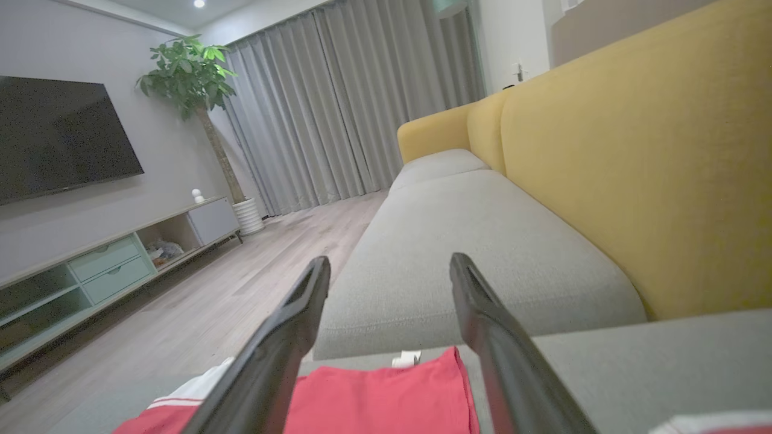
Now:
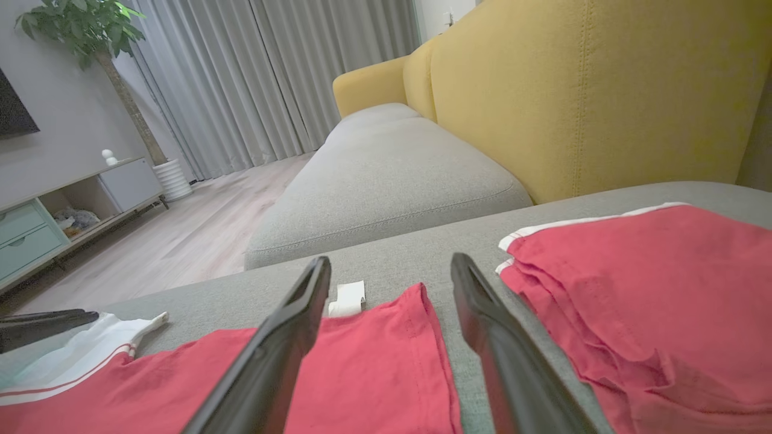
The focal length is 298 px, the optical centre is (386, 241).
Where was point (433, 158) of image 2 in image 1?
[515, 233]
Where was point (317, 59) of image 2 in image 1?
[383, 107]
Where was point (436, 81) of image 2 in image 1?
[508, 135]
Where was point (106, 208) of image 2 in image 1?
[190, 241]
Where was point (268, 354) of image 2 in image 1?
on the gripper
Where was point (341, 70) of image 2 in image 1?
[405, 116]
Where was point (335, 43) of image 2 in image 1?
[401, 92]
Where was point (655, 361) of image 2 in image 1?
out of view
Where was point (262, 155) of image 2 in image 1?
[327, 195]
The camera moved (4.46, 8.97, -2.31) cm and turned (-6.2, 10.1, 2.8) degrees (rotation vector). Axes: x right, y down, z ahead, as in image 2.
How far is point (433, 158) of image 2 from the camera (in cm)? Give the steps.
Same point in image 1: (515, 233)
Lens distortion: small
Corrected for the turn = (515, 233) rotated by (6.2, -10.1, -2.8) degrees = (456, 197)
Disparity in y = 197 - 158 = 39 px
Pixels from centre = 197 - 241 = -44 px
Depth = (focal length * move down - pixels from centre * move ahead) / disparity = (298 * 8.97 - (-44) * (-2.31)) / 39 = (2673.06 - 101.64) / 39 = 2571.42 / 39 = 65.9 cm
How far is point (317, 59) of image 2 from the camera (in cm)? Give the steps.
Same point in image 1: (383, 107)
Lens distortion: small
Corrected for the turn = (383, 107) rotated by (6.2, -10.1, -2.8) degrees = (320, 64)
Disparity in y = 64 - 59 = 5 px, too small to triangulate
Depth ~ 309.2 cm
